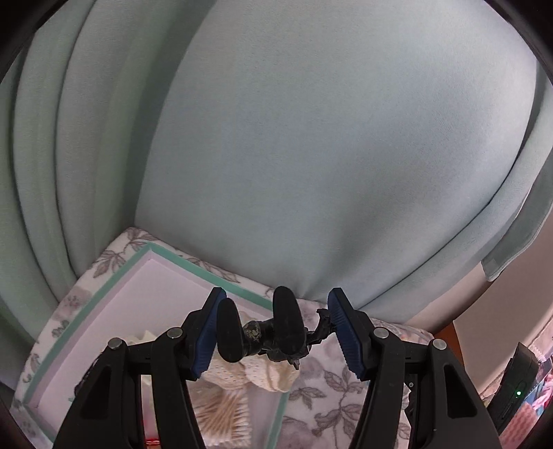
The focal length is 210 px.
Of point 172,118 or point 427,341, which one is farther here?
point 427,341

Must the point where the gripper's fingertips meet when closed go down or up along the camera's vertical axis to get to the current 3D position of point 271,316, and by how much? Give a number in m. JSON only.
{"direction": "down", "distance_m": 0.063}

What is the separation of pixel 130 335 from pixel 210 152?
0.21 m

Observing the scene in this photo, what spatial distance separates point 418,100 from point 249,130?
159mm

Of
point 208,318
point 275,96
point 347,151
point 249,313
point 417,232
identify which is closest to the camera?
point 208,318

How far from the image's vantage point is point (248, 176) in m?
0.20

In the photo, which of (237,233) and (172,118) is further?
(237,233)

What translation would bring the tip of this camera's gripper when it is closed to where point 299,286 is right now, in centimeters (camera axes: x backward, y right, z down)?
(-15.5, 3.4, 3.2)

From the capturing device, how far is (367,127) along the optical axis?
0.504 feet

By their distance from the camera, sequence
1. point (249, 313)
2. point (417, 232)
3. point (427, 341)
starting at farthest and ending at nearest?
point (427, 341) → point (249, 313) → point (417, 232)

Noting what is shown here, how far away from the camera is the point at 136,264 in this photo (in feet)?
0.74

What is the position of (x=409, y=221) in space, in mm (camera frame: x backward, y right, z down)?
(-197, 145, -18)

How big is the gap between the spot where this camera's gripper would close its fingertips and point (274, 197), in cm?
11.0

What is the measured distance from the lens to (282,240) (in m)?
0.24

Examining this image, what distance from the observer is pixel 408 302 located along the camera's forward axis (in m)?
0.27

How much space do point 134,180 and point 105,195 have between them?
47mm

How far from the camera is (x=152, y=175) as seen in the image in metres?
0.21

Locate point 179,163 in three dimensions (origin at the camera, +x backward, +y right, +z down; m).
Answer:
(-0.199, -0.101, -0.079)

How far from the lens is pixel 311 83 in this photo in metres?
0.14

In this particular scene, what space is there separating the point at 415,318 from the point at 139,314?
45.4 centimetres

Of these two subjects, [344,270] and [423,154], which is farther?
[344,270]

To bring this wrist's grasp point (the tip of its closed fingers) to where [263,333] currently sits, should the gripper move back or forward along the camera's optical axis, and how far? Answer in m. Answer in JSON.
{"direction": "back", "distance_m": 0.034}

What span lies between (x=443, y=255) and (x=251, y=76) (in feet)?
0.96

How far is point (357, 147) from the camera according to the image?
16.7 cm

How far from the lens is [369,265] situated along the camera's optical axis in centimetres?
24.3

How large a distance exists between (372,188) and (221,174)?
150 millimetres

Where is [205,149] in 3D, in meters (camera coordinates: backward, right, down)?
(-0.186, -0.068, -0.086)
